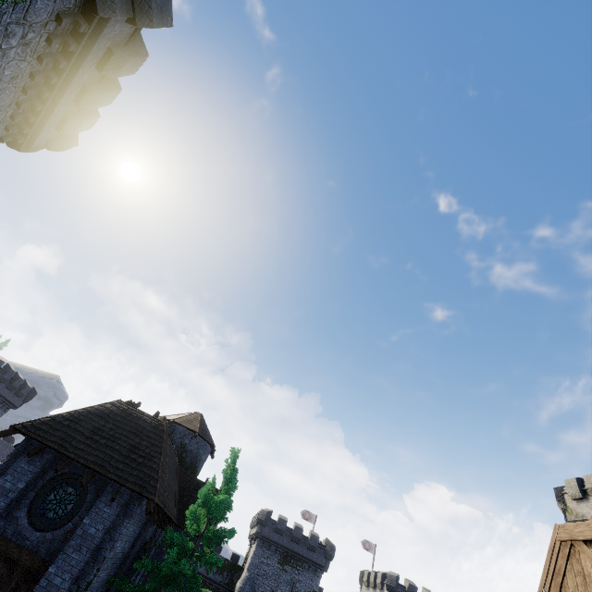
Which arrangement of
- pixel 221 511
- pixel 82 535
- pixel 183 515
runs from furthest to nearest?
1. pixel 183 515
2. pixel 221 511
3. pixel 82 535

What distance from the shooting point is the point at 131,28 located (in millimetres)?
11383

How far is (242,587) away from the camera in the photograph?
3775 cm

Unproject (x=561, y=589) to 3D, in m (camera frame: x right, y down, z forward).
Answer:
(6.80, 7.53, 7.59)

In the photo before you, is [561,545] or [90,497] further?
[90,497]

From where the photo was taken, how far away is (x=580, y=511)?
96.8 ft

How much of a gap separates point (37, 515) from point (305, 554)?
41984 mm

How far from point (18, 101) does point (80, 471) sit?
15.7 metres

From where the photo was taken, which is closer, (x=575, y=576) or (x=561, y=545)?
(x=575, y=576)

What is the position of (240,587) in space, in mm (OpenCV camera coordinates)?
(-7161, 37342, 37875)

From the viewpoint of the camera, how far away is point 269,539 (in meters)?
41.6

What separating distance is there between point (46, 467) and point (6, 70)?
15.3m

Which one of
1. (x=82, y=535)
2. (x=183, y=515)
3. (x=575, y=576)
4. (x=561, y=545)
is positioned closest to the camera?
(x=575, y=576)

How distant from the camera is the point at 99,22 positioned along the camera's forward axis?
33.2 ft

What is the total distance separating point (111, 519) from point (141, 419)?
15.2ft

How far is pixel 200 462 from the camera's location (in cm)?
2572

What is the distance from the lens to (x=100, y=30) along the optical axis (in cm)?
1038

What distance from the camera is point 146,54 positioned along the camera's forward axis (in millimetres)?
12859

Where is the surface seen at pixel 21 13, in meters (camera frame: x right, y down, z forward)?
(-7.89, -8.13, 8.52)

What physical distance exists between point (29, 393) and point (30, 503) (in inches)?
1810

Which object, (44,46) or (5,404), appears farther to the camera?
(5,404)

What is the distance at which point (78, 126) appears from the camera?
15.3m

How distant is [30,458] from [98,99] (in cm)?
1622
